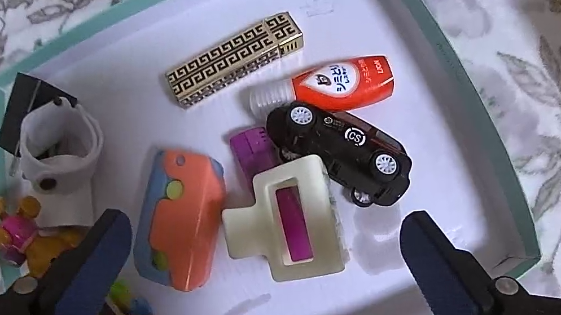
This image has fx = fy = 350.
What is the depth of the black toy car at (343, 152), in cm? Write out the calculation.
Real size: about 7.1 cm
Endpoints: (274, 109), (405, 190)
Size in pixels = sqrt((405 - 274)^2 + (190 - 109)^2) = 154 px
Distance from the camera = focal length * real size / size in pixels = 350 * 7.1 / 154 = 16.1 cm
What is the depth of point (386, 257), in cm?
15.9
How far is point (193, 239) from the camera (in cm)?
15.6
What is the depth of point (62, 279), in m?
0.070
